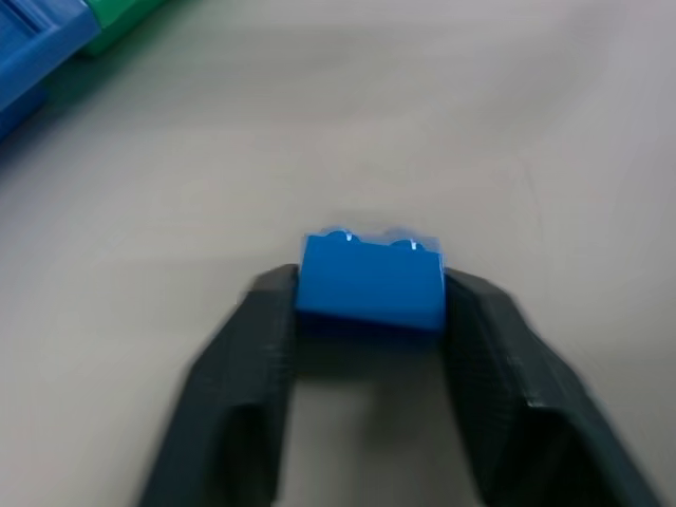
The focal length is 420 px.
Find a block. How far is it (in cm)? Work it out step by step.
Pixel: (374, 280)
Edge pixels: (301, 268), (444, 288)
Size in pixels = √((444 − 301)² + (288 − 268)²) = 144 px
Physical size ≈ 3.1 cm
Distance from the camera = focal length × physical size / size in pixels = 420 × 3.1 / 144 = 9.0 cm
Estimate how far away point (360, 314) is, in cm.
8.7
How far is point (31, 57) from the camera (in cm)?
11.1
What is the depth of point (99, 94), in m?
0.149
